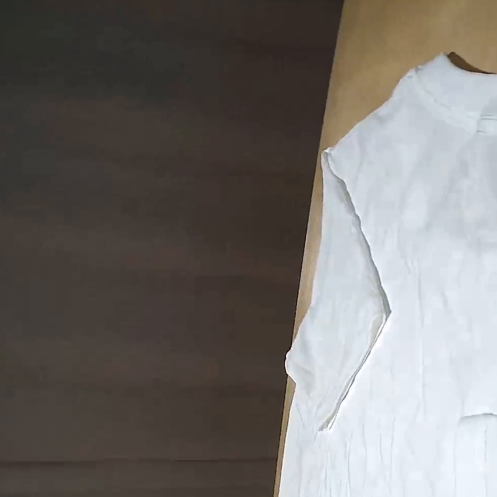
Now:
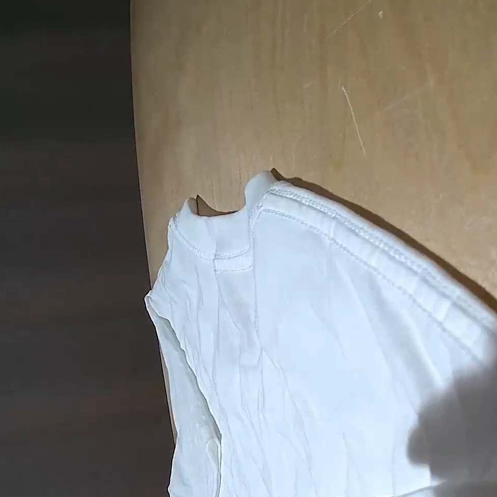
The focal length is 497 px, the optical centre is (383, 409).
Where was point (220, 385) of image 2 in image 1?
[419, 259]
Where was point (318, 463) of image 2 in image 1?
out of view
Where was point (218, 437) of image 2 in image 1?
[385, 313]
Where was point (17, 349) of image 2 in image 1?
[139, 182]
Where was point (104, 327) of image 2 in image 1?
[230, 182]
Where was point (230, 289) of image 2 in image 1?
[491, 156]
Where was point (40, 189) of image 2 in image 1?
[201, 24]
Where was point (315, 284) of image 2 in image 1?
out of view
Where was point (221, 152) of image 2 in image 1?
out of view
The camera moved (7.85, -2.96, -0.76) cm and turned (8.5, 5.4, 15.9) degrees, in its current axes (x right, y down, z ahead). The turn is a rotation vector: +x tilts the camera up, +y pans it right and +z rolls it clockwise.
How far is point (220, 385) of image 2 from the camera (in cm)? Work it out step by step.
Match in image 1: (419, 259)
Lens distortion: small
Without the rotation = (419, 259) rotated by (-8.5, -5.4, -15.9) degrees = (341, 338)
Parallax in x = 341 − 220 = 121 px
Pixels from centre = 341 − 383 = -42 px
Depth = (focal length × move right − pixels from centre × move ahead) ÷ parallax = (497 × 7.85 − (-42) × (-0.76)) ÷ 121 = (3901.45 − 31.92) ÷ 121 = 3869.53 ÷ 121 = 32.0 cm
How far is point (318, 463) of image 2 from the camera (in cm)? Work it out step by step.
Match in image 1: out of view, so can't triangulate
Depth ≈ 20.1 cm
